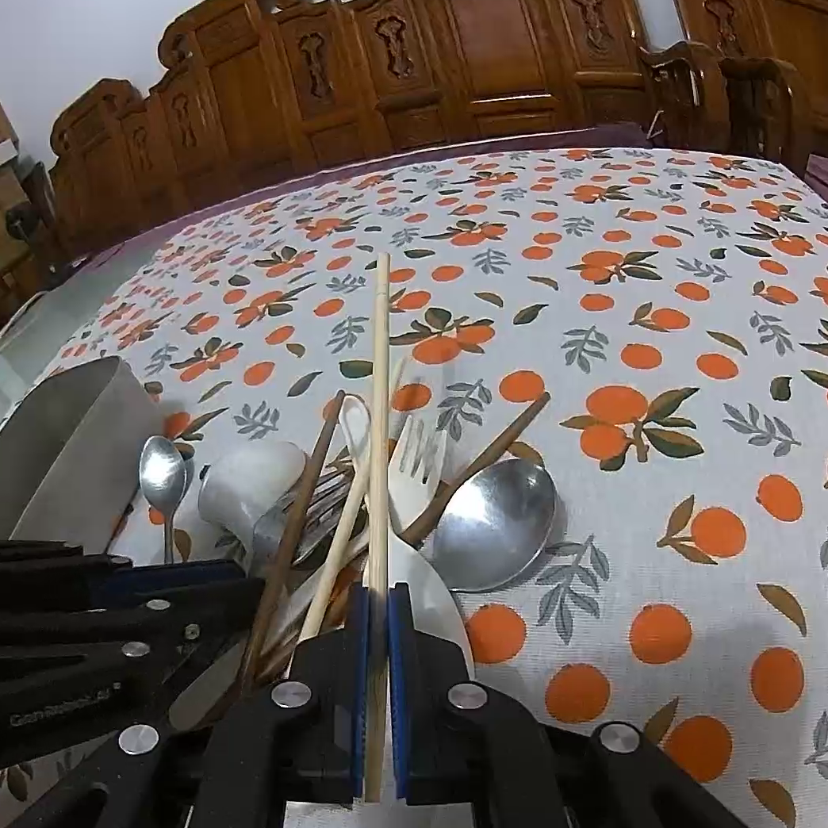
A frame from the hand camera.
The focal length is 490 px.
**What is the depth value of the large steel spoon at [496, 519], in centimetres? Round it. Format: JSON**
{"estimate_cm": 15}

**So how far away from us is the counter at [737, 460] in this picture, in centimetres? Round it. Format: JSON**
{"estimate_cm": 15}

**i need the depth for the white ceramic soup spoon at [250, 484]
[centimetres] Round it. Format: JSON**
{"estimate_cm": 19}

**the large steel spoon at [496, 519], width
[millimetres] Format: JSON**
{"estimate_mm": 34}

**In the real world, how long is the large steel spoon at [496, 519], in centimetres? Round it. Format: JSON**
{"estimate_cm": 5}

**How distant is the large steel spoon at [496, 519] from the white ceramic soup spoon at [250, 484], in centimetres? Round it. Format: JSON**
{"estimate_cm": 10}

